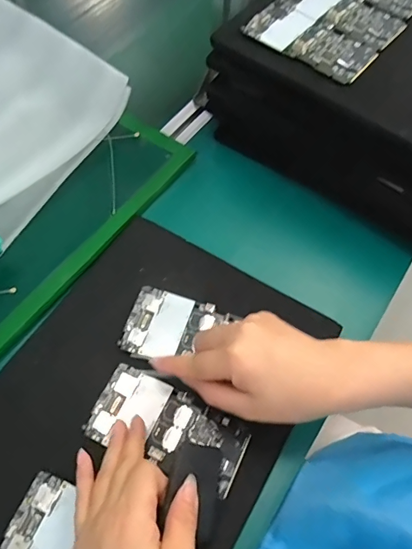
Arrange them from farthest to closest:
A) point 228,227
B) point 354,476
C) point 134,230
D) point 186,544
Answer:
point 228,227
point 134,230
point 354,476
point 186,544

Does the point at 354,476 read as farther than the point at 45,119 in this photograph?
No

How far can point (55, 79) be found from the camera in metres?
0.431

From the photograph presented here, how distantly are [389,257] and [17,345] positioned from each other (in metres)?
0.418

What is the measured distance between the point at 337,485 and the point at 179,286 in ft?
0.758

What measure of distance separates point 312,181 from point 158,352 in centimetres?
27.1

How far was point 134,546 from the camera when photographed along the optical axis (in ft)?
0.820

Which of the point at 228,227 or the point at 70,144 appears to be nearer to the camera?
the point at 70,144

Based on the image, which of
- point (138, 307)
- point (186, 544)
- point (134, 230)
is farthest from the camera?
point (134, 230)

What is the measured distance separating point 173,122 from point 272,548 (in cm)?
50.4

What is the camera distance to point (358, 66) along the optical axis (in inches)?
16.78

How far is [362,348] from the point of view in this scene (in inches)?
12.58

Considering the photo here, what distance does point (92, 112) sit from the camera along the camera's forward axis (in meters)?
0.429

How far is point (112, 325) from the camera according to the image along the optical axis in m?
0.439

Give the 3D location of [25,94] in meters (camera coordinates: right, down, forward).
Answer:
(-0.176, -0.175, 0.425)

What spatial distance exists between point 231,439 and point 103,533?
0.133 meters

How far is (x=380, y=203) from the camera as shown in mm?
468

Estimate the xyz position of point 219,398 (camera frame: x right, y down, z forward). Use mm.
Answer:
(10, 92, 315)

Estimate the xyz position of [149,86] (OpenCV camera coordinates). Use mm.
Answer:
(-225, -749, 1738)

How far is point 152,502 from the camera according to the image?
0.886 ft

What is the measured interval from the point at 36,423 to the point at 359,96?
43.1cm

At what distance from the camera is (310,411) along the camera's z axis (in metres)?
0.297

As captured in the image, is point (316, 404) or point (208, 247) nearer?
point (316, 404)
